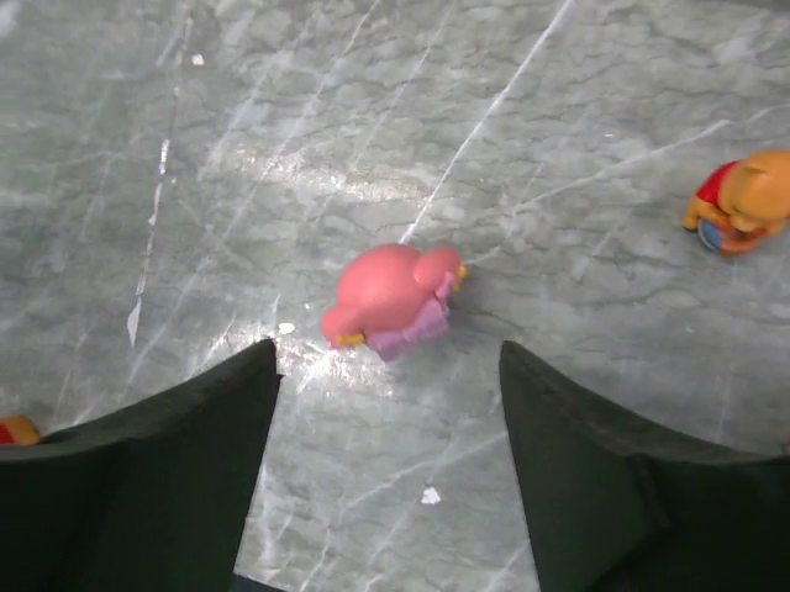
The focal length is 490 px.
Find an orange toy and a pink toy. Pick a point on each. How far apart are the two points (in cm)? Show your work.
Orange toy: pixel (738, 209), depth ≈ 16.4 cm
Pink toy: pixel (393, 289), depth ≈ 17.2 cm
Offset in the image plane ≈ 12.2 cm
Depth offset = 17.2 − 16.4 = 0.8 cm
Total distance = √(offset in the image plane² + depth offset²) = √(12.2² + 0.8²) = 12.2 cm
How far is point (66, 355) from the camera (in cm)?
26.6
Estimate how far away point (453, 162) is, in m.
0.221
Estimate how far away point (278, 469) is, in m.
0.244
